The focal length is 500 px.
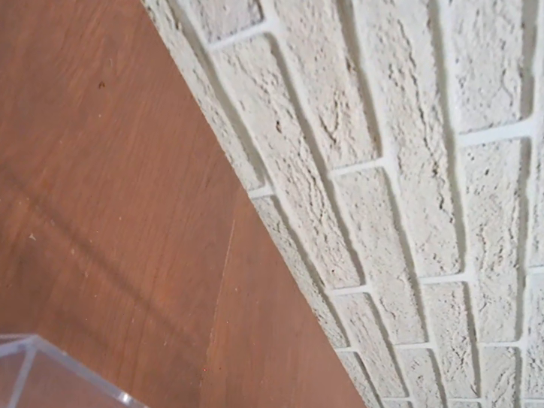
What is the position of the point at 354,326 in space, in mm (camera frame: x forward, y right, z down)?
(632, 98, 144)

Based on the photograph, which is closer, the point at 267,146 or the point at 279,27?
the point at 279,27

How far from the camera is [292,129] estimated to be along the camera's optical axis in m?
0.415

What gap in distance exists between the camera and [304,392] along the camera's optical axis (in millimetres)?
525

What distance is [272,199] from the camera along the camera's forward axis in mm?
472

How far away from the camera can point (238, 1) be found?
341mm

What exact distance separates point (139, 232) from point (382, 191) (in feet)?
0.763

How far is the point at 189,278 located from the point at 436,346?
42.2cm

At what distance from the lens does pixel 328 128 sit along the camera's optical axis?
412 millimetres

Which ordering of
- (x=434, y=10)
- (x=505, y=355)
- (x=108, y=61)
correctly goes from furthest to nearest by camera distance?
1. (x=505, y=355)
2. (x=434, y=10)
3. (x=108, y=61)

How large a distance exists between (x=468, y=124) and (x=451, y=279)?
0.196 metres

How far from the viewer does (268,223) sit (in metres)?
0.497

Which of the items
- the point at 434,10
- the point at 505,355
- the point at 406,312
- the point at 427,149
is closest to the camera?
the point at 434,10

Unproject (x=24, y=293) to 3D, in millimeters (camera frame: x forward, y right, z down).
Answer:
(209, -111, 37)

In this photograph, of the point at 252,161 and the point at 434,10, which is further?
the point at 252,161

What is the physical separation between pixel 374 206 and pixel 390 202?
1.3 cm

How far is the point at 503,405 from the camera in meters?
0.758

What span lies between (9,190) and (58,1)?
10.3 centimetres

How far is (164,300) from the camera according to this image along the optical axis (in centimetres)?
31.0

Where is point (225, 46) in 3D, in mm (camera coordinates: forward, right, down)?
(365, -35, -96)

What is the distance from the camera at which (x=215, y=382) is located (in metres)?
0.355

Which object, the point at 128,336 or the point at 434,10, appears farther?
the point at 434,10

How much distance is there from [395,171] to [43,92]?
287 mm
